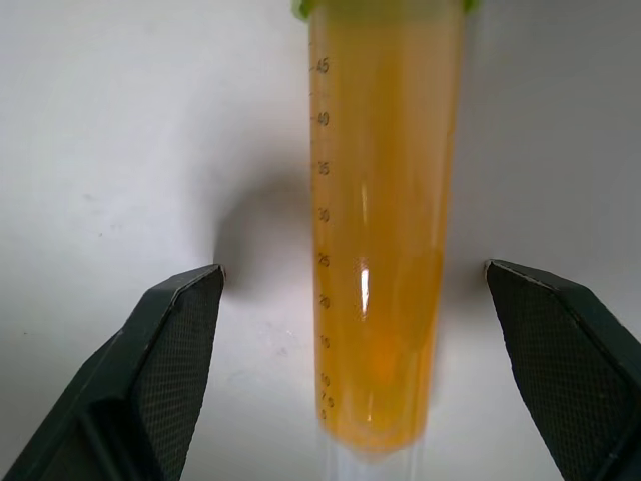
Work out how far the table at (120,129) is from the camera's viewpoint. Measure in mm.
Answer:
roughly 99 mm
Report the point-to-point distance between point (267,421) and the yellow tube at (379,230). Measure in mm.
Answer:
roughly 79 mm
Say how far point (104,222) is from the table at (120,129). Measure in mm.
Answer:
roughly 26 mm
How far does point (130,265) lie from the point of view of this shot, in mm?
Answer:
roughly 110 mm
